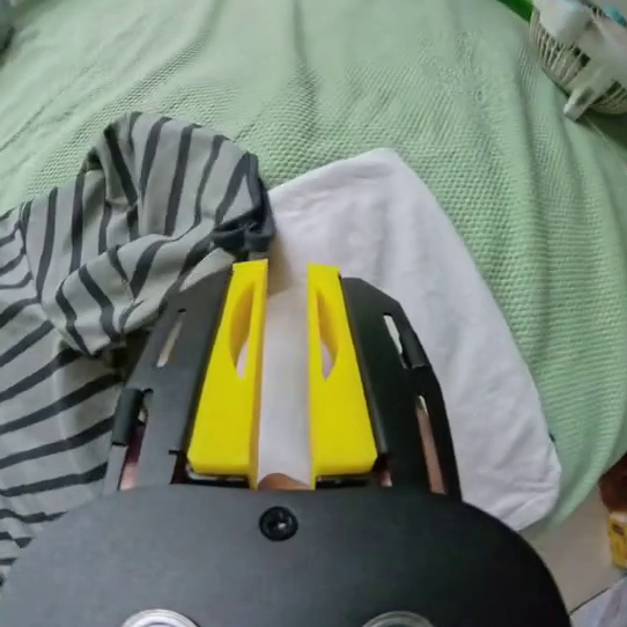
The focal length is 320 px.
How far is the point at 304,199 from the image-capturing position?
23.1 centimetres

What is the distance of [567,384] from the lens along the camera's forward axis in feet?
0.917

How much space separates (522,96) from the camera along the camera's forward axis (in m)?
0.324

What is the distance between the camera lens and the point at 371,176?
24.6 centimetres

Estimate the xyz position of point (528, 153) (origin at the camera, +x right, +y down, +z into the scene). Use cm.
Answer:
(25.9, -18.0, 30.3)

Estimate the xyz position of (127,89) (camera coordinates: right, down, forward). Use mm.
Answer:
(-254, -302, 326)

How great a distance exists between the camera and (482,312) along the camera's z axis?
236 mm

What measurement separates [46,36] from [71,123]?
0.454 meters

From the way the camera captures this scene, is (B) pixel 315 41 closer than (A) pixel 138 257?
No

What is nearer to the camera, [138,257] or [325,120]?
[138,257]

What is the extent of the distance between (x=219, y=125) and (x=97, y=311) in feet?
0.780

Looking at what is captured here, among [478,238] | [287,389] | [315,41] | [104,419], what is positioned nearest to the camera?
[287,389]

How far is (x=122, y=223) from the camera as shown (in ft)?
0.920

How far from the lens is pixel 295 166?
30.3 cm

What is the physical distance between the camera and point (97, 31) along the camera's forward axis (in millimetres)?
378

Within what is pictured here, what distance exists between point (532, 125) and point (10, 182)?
721 millimetres

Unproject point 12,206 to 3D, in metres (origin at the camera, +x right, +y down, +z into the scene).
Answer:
(-0.396, -0.129, 0.291)

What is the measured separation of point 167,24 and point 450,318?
612 mm

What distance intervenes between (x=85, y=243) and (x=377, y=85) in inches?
15.28

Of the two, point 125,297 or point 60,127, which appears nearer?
point 125,297

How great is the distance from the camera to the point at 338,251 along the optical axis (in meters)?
0.230

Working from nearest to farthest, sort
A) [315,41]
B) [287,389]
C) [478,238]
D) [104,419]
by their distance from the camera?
[287,389]
[104,419]
[478,238]
[315,41]

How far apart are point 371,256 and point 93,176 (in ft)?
0.997
